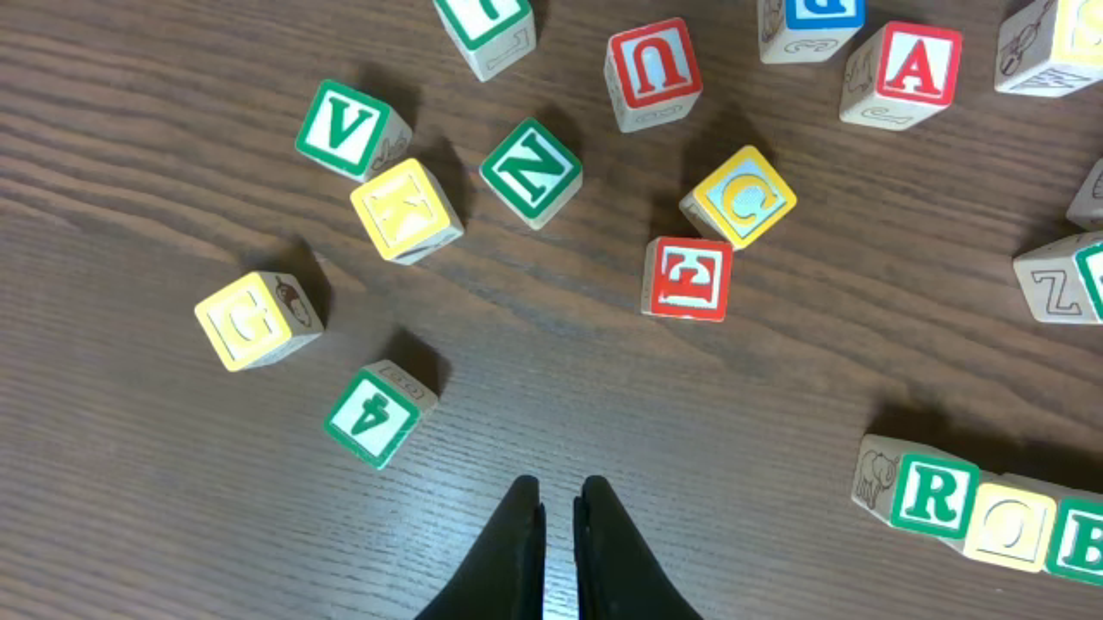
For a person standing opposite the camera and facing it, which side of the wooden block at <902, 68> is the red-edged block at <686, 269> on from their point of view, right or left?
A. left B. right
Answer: B
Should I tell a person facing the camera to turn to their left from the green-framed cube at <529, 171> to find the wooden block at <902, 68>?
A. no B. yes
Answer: B
